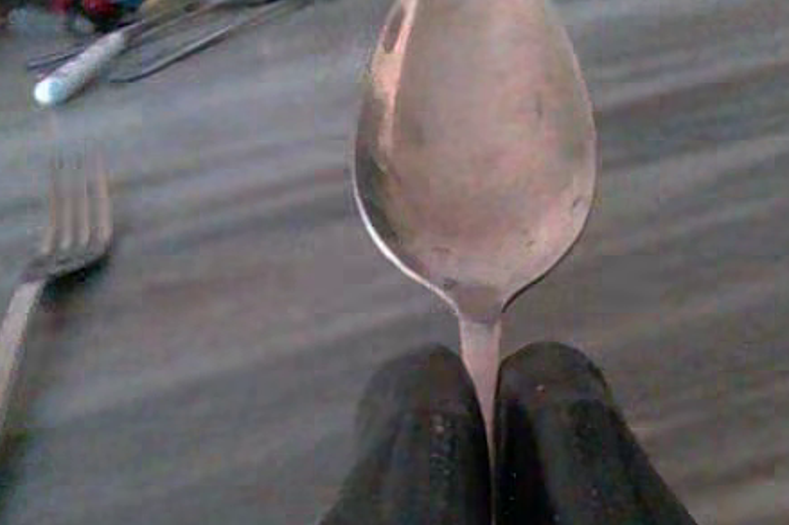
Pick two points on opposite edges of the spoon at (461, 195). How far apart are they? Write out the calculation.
True size ≈ 4.0 cm
Endpoints: (354, 156), (575, 237)
Apparent size = √((575 - 354)² + (237 - 156)²) = 235 px
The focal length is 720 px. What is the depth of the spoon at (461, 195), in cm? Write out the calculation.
Depth = focal length × true size / apparent size = 720 × 4.0 / 235 = 12.3 cm
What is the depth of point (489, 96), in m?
0.120
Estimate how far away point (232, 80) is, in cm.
32.1
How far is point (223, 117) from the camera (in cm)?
28.1
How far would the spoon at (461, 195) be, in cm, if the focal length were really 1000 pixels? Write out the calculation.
Depth = focal length × true size / apparent size = 1000 × 4.0 / 235 = 17.0 cm
